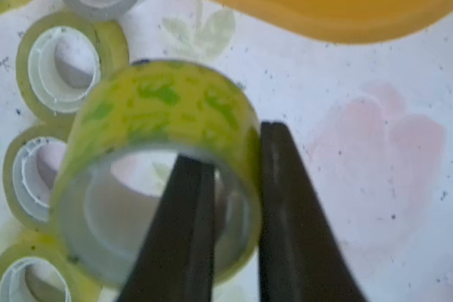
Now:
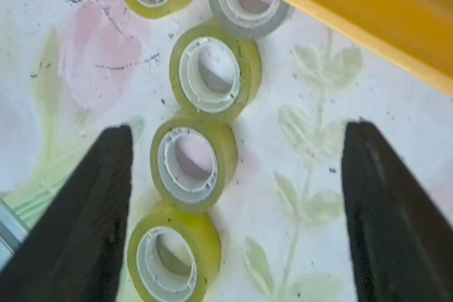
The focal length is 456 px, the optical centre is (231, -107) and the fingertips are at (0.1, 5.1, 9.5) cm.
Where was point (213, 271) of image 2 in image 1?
[89, 294]
